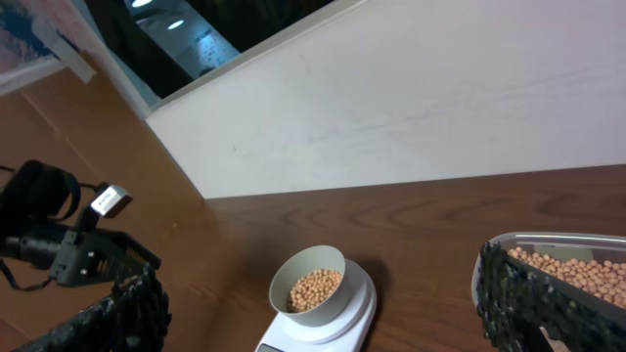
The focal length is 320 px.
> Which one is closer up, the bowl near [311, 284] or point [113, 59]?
The bowl near [311, 284].
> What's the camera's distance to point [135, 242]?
48.9 cm.
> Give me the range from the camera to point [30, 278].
82.8 cm.
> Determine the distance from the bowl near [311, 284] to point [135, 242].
28.0 cm.
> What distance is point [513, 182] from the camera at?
53.1 cm.
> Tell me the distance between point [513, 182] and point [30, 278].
114.7 cm.
